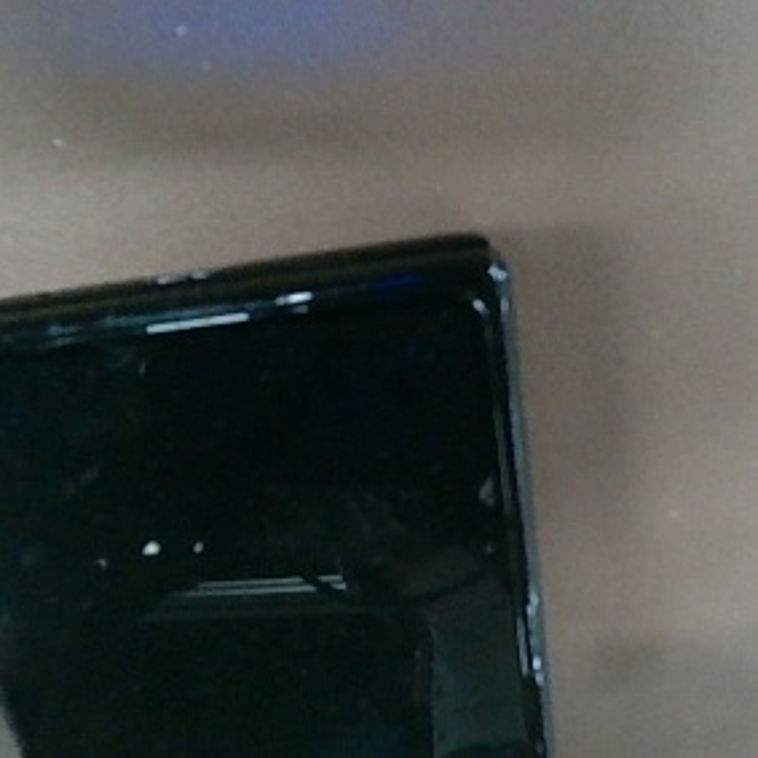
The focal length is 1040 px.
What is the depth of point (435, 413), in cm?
11.7
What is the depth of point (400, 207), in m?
0.115
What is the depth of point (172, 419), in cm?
11.7
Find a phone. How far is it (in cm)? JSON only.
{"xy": [223, 502], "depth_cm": 12.2}
